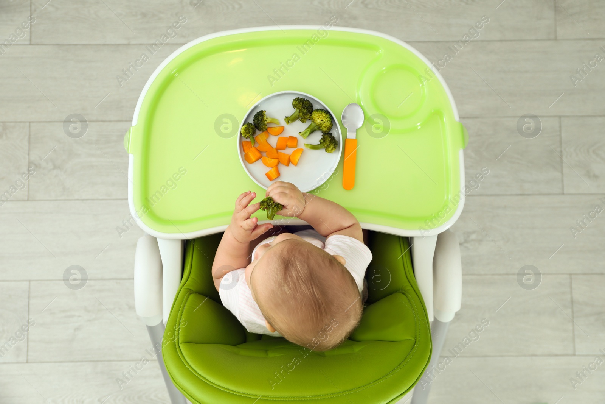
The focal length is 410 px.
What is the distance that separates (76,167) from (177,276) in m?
0.75

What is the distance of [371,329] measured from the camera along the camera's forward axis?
28.4 inches

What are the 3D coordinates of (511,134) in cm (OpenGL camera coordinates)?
(70, 23, -138)

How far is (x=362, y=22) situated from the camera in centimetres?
137

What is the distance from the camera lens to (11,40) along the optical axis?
1.36m

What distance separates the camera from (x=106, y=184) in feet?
4.37

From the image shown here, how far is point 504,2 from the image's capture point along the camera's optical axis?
4.58ft

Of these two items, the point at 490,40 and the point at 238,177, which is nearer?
the point at 238,177

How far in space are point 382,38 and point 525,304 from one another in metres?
1.06

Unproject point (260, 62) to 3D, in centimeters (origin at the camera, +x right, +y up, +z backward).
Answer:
(-8, 28, -81)

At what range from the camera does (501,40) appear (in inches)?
54.6

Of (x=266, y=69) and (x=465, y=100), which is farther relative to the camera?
(x=465, y=100)

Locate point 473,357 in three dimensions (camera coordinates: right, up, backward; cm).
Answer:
(58, -52, -138)

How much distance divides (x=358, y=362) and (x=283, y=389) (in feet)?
0.40

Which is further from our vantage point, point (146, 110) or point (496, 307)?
point (496, 307)

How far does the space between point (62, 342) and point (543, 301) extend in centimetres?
160

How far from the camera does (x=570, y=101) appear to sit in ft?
4.54

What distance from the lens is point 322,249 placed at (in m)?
0.73

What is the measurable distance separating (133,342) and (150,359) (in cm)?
8

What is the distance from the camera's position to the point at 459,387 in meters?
1.38

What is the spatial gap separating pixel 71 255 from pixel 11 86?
0.59 meters
